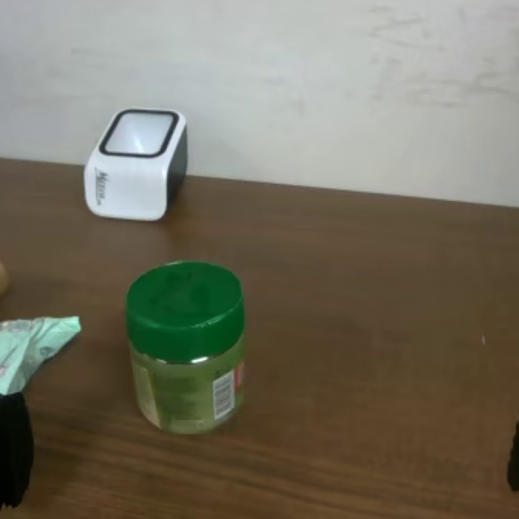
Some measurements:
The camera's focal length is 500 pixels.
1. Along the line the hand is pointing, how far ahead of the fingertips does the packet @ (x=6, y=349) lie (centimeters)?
17.5 cm
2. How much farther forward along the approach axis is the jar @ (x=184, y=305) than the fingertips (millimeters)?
163 mm
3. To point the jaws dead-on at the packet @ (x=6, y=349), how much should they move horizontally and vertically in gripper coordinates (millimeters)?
left 158 mm, down 116 mm
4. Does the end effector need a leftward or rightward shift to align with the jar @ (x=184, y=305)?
left
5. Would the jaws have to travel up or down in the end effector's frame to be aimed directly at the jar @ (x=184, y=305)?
down
